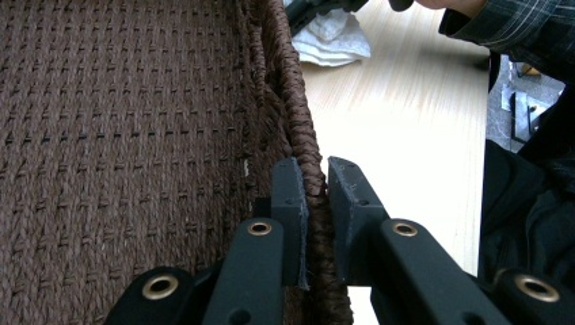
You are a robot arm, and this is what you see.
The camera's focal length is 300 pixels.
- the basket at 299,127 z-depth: 5.0 in.
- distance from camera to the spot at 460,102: 12.0 in.
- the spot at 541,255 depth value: 11.0 in.
